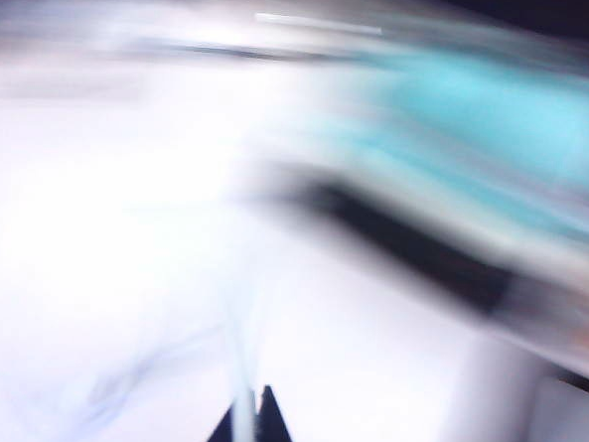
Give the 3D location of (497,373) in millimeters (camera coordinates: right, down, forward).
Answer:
(163, 123, 365)

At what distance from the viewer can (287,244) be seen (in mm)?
442

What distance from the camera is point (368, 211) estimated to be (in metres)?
0.419

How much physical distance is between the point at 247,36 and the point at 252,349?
1.509ft

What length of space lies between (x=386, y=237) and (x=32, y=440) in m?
0.328

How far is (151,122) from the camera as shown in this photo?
55.5 centimetres

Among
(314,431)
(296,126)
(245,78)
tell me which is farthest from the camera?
(245,78)

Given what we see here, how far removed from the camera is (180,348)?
38.6cm

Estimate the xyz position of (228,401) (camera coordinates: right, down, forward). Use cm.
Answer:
(-5.2, 14.2, 36.0)

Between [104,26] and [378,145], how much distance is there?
50.1 cm

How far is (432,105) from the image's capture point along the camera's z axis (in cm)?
40.7

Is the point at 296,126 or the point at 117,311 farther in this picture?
the point at 296,126

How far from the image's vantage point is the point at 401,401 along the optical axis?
1.167 feet

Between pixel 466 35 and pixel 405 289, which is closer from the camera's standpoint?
pixel 405 289

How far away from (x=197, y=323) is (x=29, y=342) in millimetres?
143

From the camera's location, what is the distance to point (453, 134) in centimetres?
38.4

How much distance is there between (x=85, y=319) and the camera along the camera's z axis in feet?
1.330

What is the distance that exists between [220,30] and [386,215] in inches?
16.50

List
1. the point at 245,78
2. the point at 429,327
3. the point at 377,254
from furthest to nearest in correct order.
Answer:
the point at 245,78
the point at 377,254
the point at 429,327

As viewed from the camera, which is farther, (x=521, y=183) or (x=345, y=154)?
(x=345, y=154)

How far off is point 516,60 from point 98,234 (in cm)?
44.5

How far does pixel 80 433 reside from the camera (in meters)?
0.350

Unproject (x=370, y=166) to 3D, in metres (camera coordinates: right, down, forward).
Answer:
(0.070, -0.050, 0.412)
